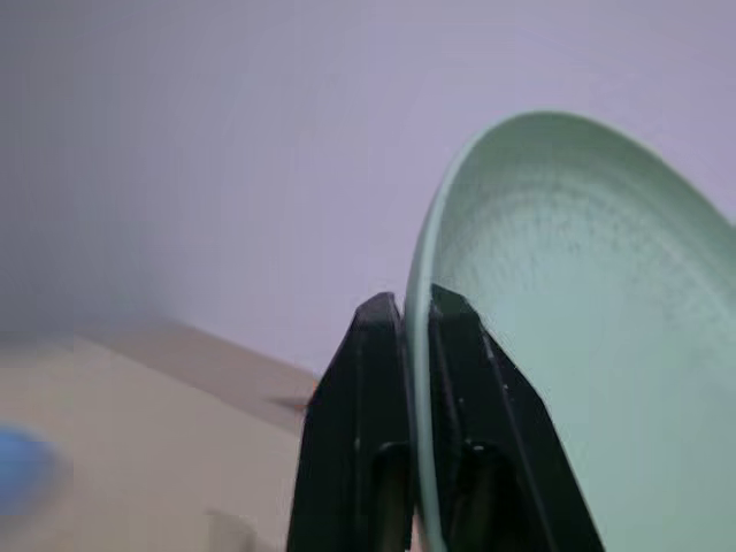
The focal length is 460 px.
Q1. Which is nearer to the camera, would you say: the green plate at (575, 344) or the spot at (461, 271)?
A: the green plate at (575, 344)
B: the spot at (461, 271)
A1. B

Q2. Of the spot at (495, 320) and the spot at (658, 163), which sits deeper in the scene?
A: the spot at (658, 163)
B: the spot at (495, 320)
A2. A

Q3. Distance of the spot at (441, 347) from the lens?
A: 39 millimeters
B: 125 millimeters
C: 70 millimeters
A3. C

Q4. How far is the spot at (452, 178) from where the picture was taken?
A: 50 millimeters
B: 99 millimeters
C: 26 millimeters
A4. B

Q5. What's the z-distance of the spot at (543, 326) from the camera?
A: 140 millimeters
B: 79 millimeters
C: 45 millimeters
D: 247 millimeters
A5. A

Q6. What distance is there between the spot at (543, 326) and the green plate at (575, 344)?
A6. 15 millimeters

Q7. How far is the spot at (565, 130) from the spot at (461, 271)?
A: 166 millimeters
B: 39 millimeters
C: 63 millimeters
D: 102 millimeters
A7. C

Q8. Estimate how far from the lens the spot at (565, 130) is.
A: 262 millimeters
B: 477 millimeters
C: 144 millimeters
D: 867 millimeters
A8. C

